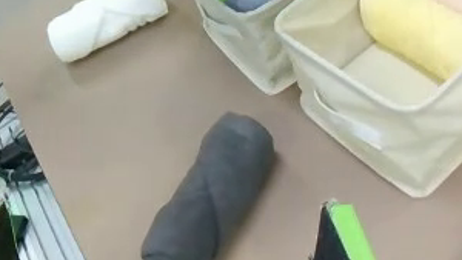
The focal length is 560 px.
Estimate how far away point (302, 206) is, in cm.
60.1
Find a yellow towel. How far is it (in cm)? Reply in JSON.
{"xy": [405, 22], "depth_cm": 63.0}
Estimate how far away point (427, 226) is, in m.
0.517
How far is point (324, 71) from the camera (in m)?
0.557
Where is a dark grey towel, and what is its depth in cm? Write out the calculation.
Pixel: (213, 199)
Edge pixels: (178, 185), (240, 222)
Apparent size = √((240 − 178)² + (222 − 185)²) = 72 px
Actual size ≈ 7.9 cm
Depth = focal length × actual size / apparent size = 560 × 7.9 / 72 = 61.4 cm
